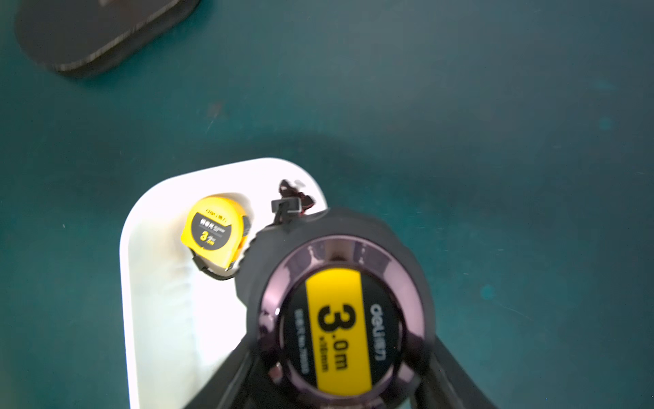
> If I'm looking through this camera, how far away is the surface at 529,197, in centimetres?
25 centimetres
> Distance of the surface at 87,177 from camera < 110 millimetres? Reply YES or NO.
NO
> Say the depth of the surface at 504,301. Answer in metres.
0.23 metres
